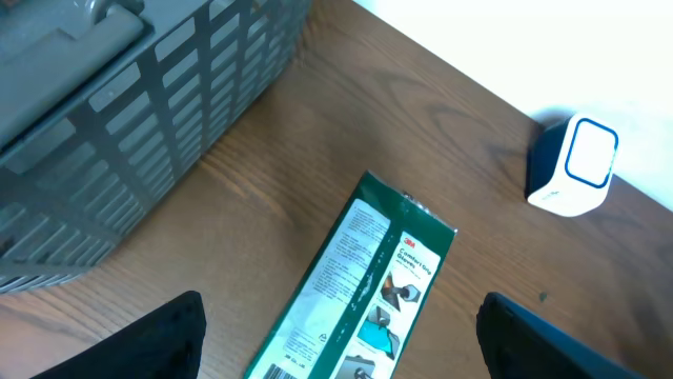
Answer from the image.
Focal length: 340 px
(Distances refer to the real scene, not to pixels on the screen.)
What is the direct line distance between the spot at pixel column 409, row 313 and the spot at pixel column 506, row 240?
7.2 in
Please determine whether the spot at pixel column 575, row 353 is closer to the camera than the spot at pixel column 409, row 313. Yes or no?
Yes
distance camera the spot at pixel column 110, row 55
4.2 in
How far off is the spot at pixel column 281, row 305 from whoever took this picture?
14.2 in
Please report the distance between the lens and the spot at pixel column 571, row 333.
17.8 in
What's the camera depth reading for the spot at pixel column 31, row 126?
3.8 in
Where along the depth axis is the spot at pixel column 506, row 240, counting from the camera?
18.4 in
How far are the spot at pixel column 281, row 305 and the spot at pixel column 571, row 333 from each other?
15.3 in
